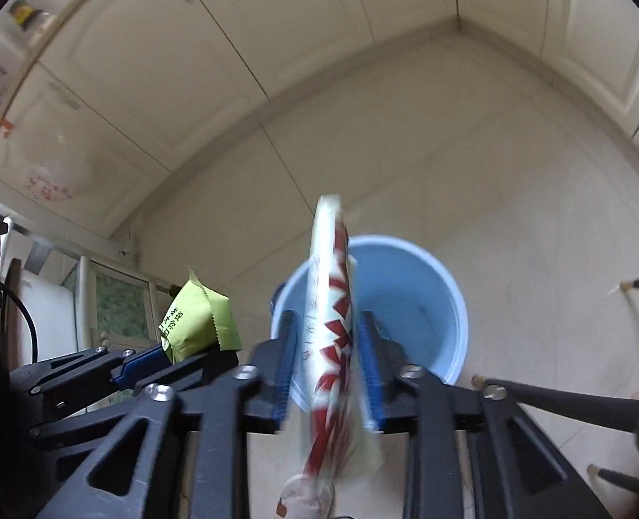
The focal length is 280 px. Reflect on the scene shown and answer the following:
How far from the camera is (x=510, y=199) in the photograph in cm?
51.7

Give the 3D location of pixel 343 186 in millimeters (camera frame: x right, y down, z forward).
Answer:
(59, -181, 676)

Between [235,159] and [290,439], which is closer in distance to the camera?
[290,439]

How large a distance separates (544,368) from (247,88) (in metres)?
1.04

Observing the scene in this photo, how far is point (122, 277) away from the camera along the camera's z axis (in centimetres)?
57.0

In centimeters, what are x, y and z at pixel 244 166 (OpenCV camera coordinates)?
(-23.2, -28.6, 80.8)

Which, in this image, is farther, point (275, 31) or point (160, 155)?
point (160, 155)

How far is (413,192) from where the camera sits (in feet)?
2.00

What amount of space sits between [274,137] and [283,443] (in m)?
0.84

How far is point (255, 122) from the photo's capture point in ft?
2.74

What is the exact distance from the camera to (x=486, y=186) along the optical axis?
1.800 feet

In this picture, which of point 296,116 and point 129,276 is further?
point 296,116

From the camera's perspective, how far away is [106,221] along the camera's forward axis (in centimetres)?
82.0

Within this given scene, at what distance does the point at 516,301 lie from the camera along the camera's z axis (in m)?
0.46

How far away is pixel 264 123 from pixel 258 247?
0.45 meters

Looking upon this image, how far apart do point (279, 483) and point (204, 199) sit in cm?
83.6

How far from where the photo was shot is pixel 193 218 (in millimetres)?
815

